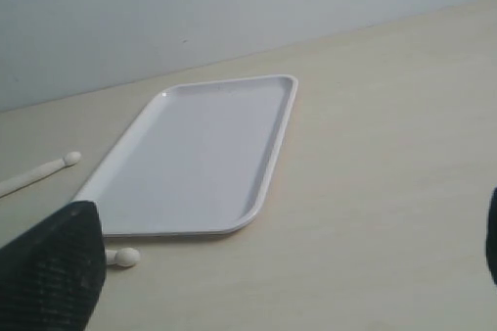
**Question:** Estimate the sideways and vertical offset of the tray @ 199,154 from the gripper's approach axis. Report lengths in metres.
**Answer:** left 0.089 meters, down 0.162 meters

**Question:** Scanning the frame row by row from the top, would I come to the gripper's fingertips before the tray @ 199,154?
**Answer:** no

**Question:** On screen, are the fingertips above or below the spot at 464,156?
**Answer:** below

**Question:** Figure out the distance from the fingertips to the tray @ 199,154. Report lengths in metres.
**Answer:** 0.400 meters

